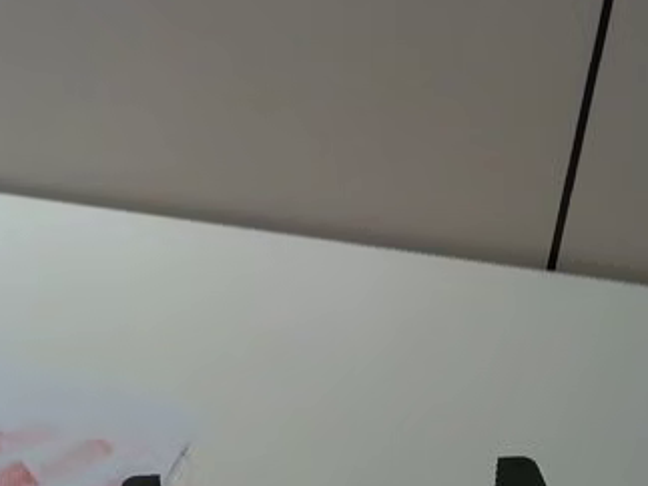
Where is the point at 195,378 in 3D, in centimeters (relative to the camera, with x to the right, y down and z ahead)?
(-6.0, 6.3, 36.3)

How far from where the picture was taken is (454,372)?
367mm

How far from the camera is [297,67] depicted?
0.400m

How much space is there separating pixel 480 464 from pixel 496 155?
15.7 cm

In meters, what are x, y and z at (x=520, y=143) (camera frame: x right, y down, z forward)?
(0.097, -0.048, 0.394)

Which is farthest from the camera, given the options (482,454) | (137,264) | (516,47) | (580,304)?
(137,264)

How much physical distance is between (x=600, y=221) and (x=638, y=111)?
63mm

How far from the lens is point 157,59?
1.367 ft

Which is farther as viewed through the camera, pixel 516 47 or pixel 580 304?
pixel 580 304

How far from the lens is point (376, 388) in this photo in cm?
35.9

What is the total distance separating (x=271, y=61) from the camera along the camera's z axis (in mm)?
401

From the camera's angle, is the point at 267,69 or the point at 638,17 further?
the point at 267,69

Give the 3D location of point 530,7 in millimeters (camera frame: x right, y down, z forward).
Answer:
(91, -103, 355)

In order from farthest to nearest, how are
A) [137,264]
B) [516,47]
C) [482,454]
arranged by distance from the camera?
[137,264] > [516,47] > [482,454]

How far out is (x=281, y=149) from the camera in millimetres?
430

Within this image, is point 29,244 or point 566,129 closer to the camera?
point 566,129

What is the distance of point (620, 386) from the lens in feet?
1.179

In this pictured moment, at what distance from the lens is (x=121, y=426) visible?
338 millimetres

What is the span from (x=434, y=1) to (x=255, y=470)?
0.222 m

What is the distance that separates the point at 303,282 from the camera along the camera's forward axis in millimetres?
419

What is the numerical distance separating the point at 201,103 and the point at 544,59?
0.176 metres

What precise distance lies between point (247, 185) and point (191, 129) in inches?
1.73
